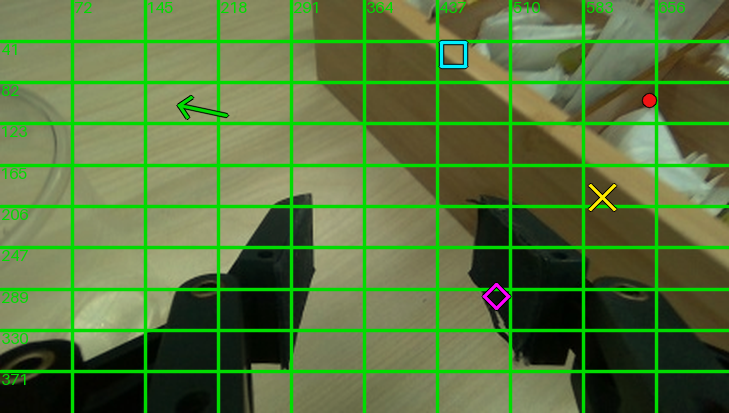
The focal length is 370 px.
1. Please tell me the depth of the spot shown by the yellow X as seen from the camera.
Around 11.4 cm.
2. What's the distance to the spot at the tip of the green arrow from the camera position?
Around 22.8 cm.
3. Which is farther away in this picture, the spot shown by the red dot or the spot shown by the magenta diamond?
The spot shown by the red dot.
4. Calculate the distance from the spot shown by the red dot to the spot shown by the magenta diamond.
Around 13.1 cm.
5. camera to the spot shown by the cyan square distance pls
Around 14.1 cm.
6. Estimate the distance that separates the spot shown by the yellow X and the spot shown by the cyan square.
Around 7.3 cm.
